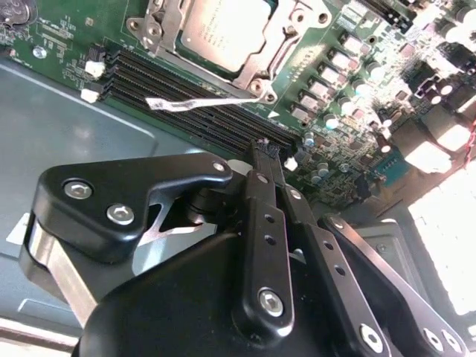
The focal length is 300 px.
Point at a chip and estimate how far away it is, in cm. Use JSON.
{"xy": [224, 30], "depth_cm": 16.4}
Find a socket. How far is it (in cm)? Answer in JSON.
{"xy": [262, 91], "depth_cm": 18.8}
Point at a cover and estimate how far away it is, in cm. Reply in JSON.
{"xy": [289, 41], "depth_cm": 16.8}
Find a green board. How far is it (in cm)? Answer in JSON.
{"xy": [68, 52], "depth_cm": 18.9}
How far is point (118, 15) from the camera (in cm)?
17.2
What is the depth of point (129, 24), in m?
0.173
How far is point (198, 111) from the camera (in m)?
0.207
